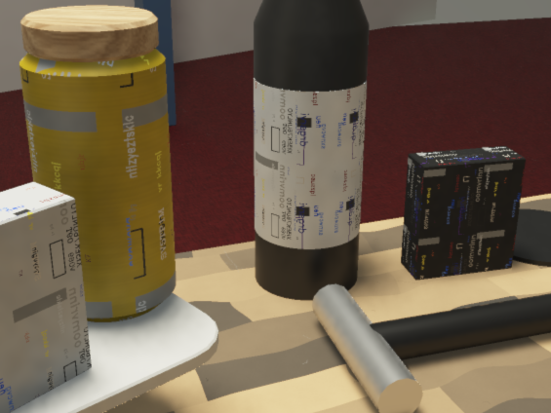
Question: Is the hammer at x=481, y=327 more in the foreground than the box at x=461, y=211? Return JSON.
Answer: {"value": true}

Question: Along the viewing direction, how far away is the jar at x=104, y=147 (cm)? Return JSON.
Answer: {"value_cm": 34.4}

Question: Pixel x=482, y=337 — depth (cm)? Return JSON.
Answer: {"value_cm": 48.6}

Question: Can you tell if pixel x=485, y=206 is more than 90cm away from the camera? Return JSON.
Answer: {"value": false}

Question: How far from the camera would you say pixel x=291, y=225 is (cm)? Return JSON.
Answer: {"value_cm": 53.4}

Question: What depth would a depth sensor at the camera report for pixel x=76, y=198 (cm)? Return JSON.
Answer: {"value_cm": 35.2}

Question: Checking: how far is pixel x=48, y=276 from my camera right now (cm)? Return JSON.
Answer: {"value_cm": 31.7}

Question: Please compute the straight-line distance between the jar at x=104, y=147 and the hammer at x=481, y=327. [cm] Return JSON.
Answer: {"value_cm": 26.5}

